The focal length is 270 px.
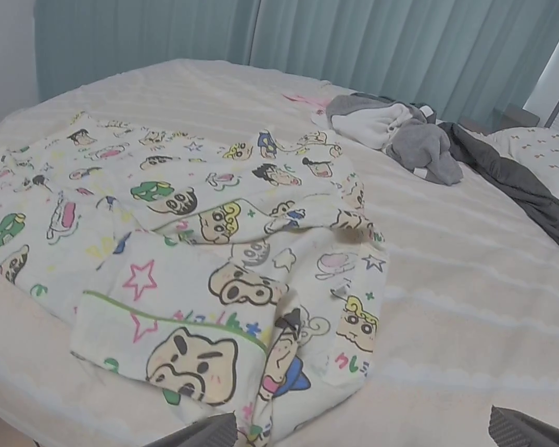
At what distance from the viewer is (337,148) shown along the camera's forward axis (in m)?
0.445

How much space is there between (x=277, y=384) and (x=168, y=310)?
3.10 inches

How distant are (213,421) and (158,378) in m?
0.070

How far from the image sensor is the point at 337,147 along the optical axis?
44.6cm

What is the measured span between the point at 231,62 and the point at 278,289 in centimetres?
166.1

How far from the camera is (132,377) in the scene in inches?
5.26

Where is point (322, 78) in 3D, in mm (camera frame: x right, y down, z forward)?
(203, -822, 1473)

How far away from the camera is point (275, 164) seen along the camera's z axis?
0.378 meters

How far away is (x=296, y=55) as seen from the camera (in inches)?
56.17

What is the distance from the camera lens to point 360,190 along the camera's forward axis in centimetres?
32.6

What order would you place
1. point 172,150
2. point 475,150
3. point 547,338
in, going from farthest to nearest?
point 475,150 → point 172,150 → point 547,338

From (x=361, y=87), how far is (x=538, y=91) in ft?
3.774

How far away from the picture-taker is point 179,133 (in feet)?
1.458

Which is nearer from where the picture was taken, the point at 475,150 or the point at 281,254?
the point at 281,254

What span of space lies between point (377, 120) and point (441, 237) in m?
0.316

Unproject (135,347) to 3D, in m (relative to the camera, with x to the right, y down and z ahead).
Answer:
(-0.087, 0.065, 0.141)

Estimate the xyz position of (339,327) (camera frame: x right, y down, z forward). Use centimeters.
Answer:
(4.1, 7.4, 18.0)

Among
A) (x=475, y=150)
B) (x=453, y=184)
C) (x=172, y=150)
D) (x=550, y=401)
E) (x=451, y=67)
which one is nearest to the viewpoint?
(x=550, y=401)

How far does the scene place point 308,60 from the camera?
4.689 ft

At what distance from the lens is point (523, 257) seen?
300mm

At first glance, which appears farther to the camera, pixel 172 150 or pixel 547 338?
pixel 172 150

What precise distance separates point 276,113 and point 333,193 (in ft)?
1.194

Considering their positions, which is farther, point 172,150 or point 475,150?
point 475,150
